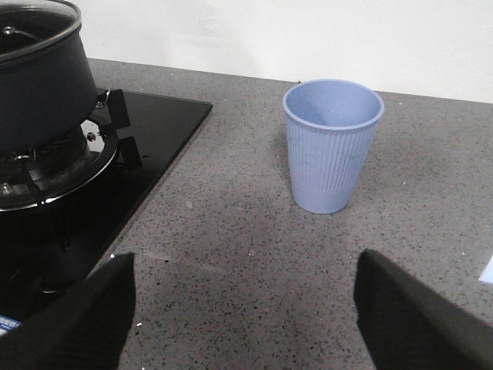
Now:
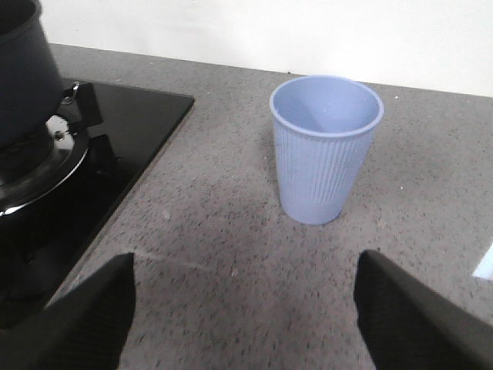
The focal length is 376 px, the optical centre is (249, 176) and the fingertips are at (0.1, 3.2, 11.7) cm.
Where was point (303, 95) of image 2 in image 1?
[312, 97]
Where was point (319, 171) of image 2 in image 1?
[327, 162]
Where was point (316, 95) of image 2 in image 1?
[324, 97]
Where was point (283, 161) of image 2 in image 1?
[294, 154]
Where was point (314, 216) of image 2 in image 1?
[323, 205]
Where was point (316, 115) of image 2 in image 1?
[324, 114]
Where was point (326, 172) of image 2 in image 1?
[333, 163]
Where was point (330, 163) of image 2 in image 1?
[336, 154]
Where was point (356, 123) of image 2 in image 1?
[360, 120]
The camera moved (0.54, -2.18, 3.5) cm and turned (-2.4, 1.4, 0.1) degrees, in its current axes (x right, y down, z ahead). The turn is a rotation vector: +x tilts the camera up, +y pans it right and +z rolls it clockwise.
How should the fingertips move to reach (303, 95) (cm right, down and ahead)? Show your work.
Match in image 1: (312, 97)
Lens distortion: small, but the point shifts too little to triangulate reliably
Depth by eye ≈ 31.0 cm
Right of the camera = (x − centre x) × depth ÷ focal length = (303 − 249) × 31.0 ÷ 376 = 4.5 cm
Down from the camera = (y − centre y) × depth ÷ focal length = (95 − 176) × 31.0 ÷ 376 = -6.7 cm
From the fingertips = (right, down, depth) − fingertips = (4.5, -6.7, 31.0) − (0.1, 3.2, 11.7) = (4.4, -9.9, 19.3) cm
Between the fingers? no
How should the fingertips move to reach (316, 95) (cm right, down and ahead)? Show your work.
Match in image 1: (324, 97)
Lens distortion: small, but the point shifts too little to triangulate reliably
Depth by eye ≈ 31.3 cm
Right of the camera = (x − centre x) × depth ÷ focal length = (316 − 249) × 31.3 ÷ 376 = 5.6 cm
Down from the camera = (y − centre y) × depth ÷ focal length = (95 − 176) × 31.3 ÷ 376 = -6.7 cm
From the fingertips = (right, down, depth) − fingertips = (5.6, -6.7, 31.3) − (0.1, 3.2, 11.7) = (5.5, -9.9, 19.6) cm
Between the fingers? no
